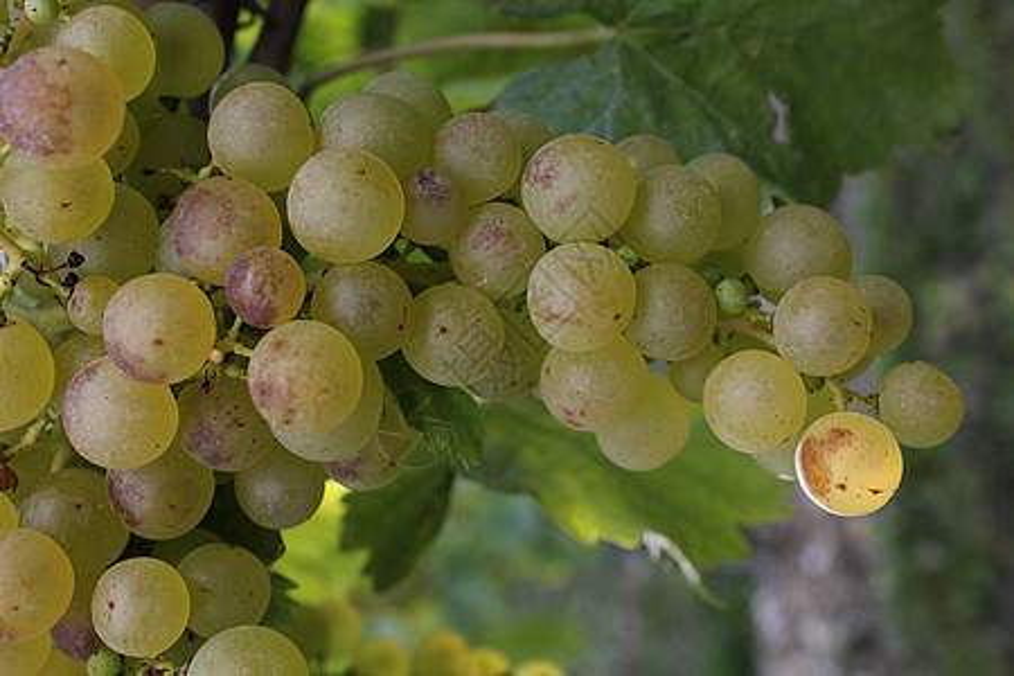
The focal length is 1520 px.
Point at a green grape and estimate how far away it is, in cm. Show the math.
Location: (345, 206)
Opposite edges: (296, 176), (395, 235)
Apparent size = sqrt((395 - 296)**2 + (235 - 176)**2) = 115 px
Real size ~ 1.3 cm
Distance = focal length * real size / apparent size = 1520 * 1.3 / 115 = 17.2 cm
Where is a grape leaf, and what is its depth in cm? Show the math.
Location: (627, 496)
Opposite edges: (485, 451), (787, 514)
Apparent size = sqrt((787 - 485)**2 + (514 - 451)**2) = 309 px
Real size ~ 5.5 cm
Distance = focal length * real size / apparent size = 1520 * 5.5 / 309 = 27.1 cm
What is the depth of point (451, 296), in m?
0.182
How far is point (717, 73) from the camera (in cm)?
26.0
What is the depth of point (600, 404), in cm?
18.5
